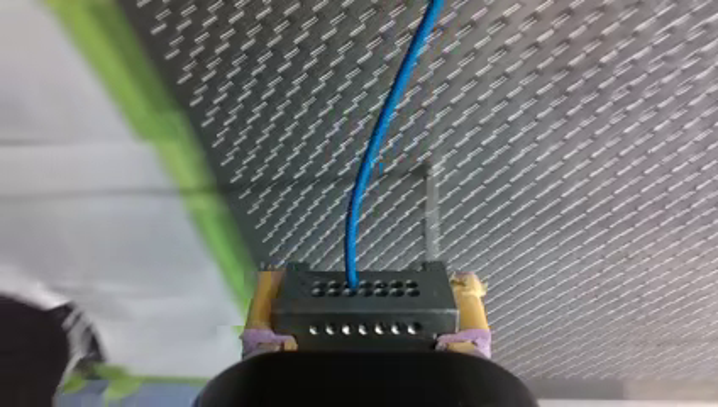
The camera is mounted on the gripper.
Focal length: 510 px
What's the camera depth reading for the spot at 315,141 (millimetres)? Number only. 411
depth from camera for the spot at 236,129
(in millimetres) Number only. 413
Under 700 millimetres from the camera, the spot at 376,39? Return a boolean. true
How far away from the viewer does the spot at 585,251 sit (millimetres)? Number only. 463
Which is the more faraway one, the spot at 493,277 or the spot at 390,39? spot at 493,277
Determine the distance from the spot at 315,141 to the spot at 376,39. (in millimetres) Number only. 101
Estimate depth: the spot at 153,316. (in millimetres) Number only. 652
